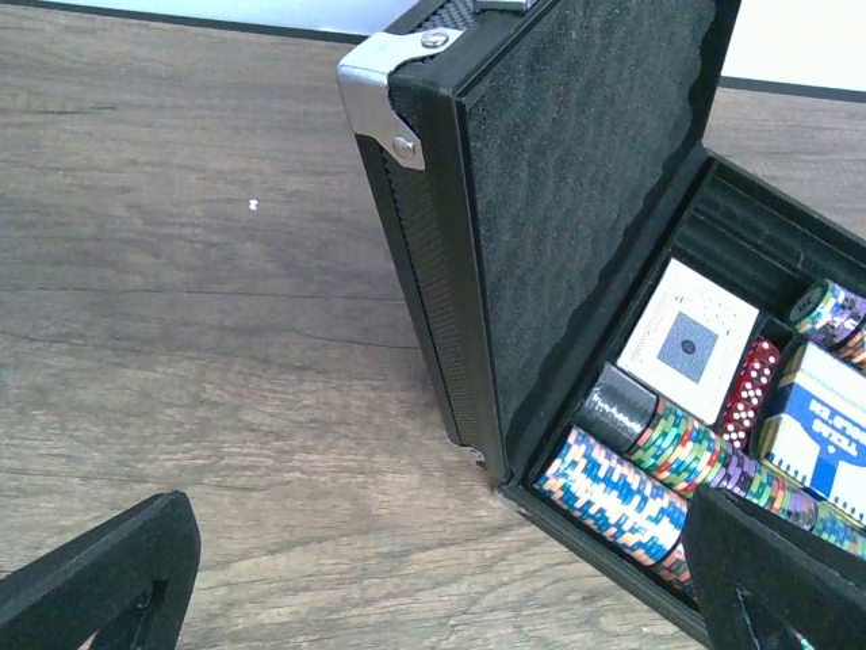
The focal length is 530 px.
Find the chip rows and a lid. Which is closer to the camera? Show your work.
Chip rows: at (623, 494), depth: about 25.8 cm
Lid: at (568, 203), depth: about 22.7 cm
Depths: 22.7 < 25.8
Closer to the camera: lid
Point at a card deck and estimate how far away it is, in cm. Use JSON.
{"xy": [690, 339], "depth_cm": 32.1}
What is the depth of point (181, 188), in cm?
34.6
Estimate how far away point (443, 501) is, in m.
0.289
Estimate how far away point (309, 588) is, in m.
0.262
